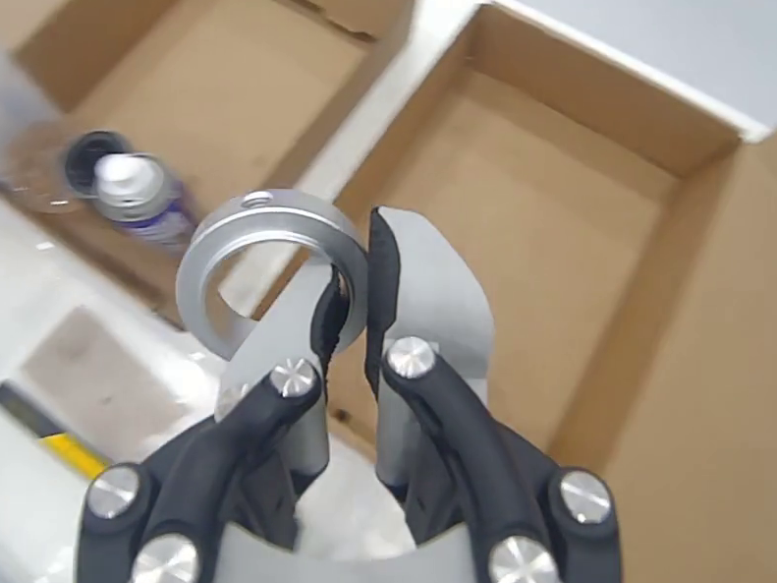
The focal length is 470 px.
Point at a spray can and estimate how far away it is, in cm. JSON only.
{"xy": [139, 198], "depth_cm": 25.8}
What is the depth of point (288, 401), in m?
0.08
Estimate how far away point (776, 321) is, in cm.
29.6
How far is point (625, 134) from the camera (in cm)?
37.4
